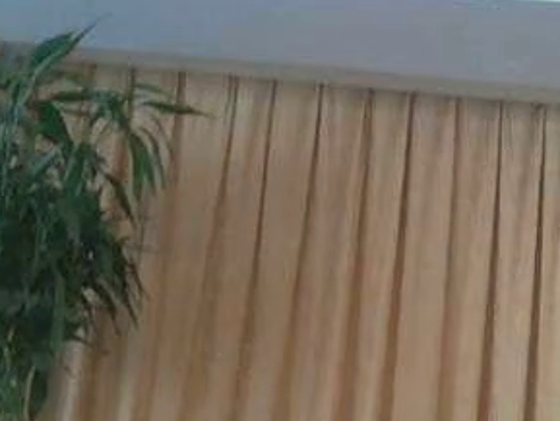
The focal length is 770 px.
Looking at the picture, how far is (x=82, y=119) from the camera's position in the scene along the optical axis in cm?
273.5

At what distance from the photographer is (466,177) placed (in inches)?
110.98

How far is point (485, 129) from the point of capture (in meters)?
2.871

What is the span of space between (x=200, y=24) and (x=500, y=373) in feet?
5.030

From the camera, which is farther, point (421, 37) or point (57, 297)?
point (421, 37)

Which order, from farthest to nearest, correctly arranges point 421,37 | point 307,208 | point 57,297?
point 307,208 → point 421,37 → point 57,297

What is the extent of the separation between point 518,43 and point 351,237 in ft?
2.867

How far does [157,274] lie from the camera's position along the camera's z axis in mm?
2810

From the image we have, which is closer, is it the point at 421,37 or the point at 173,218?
the point at 421,37

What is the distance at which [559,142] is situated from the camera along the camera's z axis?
9.190 ft

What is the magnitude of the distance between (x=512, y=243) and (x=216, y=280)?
3.541 ft

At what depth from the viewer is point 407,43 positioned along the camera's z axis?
2498 millimetres

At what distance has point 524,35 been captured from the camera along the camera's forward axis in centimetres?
233.5

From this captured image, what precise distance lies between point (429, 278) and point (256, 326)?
2.110 feet

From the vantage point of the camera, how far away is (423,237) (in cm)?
276.5

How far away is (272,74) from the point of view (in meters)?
2.936

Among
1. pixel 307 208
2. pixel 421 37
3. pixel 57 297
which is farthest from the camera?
pixel 307 208

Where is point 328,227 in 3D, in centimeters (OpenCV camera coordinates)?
(18.0, 6.7, 281.2)

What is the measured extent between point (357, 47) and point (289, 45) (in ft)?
0.746

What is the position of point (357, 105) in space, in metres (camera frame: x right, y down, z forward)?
(0.296, -0.388, 2.943)

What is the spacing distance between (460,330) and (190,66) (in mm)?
1382

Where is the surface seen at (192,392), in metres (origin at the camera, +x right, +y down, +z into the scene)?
(-0.307, 0.644, 2.679)
